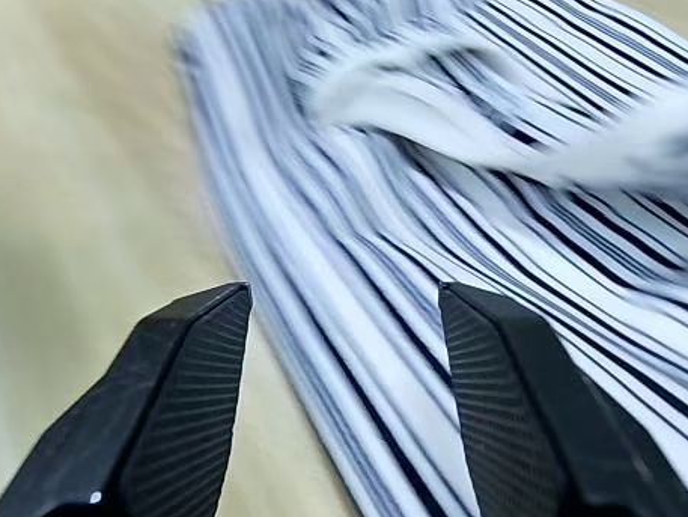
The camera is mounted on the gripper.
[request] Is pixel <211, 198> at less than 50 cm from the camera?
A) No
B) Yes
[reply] B
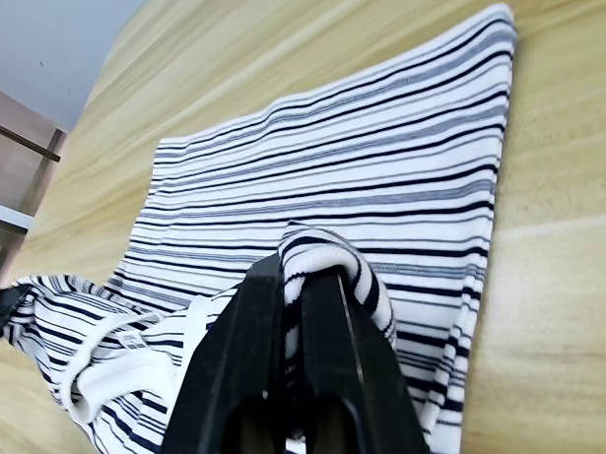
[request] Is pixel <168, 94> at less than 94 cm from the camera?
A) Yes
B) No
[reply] A
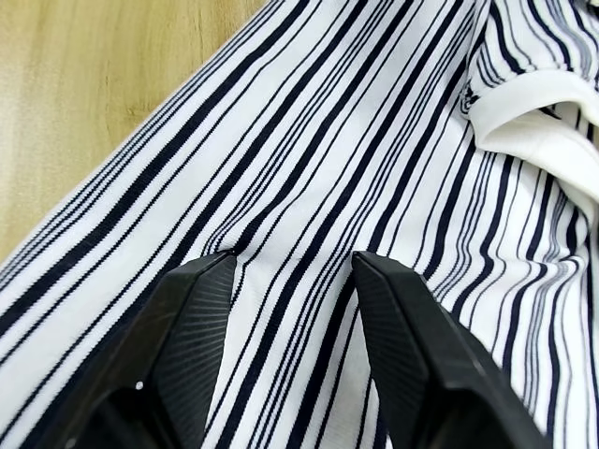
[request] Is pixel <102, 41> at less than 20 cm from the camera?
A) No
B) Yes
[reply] B
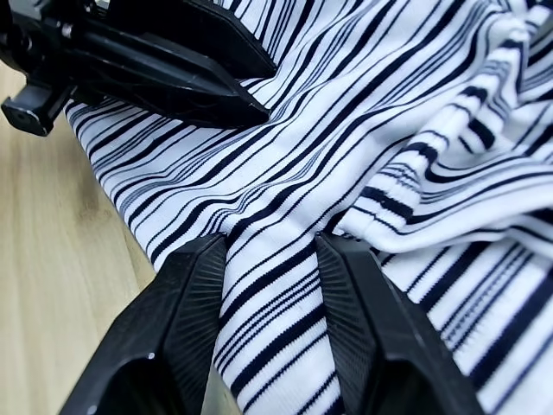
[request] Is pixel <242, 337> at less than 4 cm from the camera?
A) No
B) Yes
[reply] A
